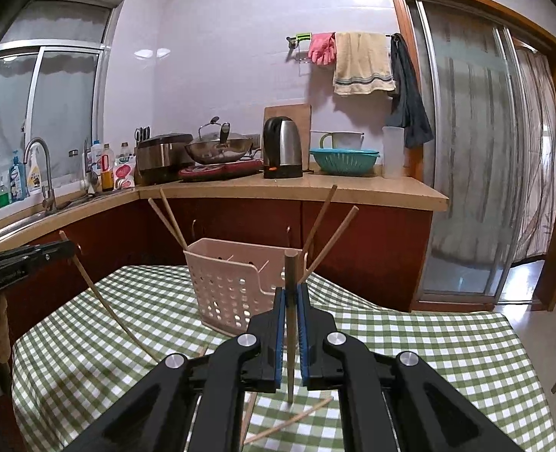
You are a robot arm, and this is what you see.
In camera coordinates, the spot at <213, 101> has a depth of 124 cm.
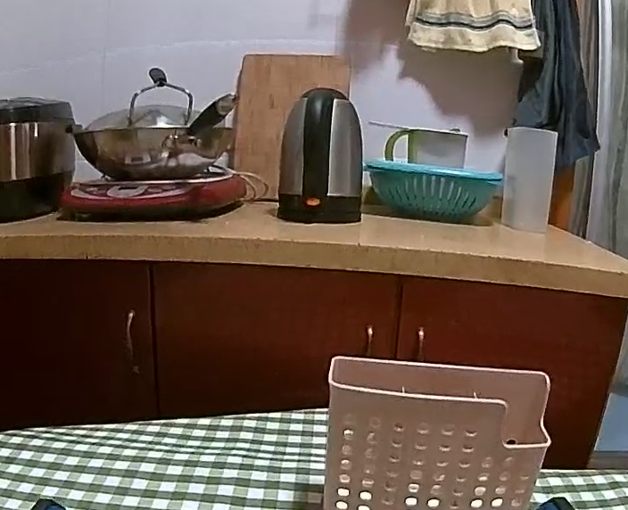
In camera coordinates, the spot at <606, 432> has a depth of 164 cm.
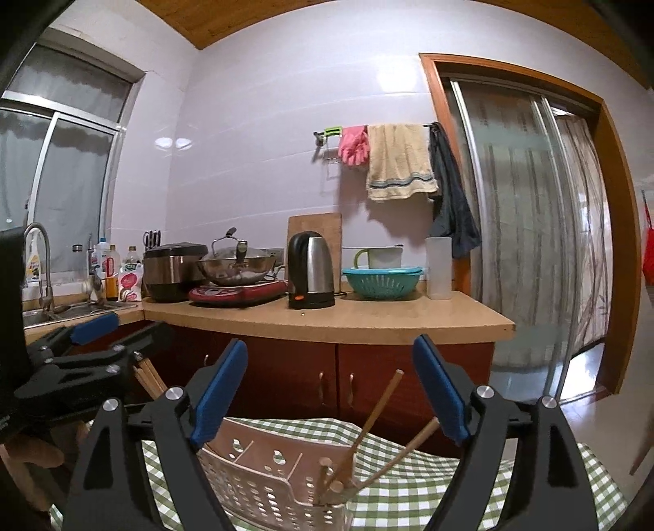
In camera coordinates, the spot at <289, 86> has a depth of 112 cm.
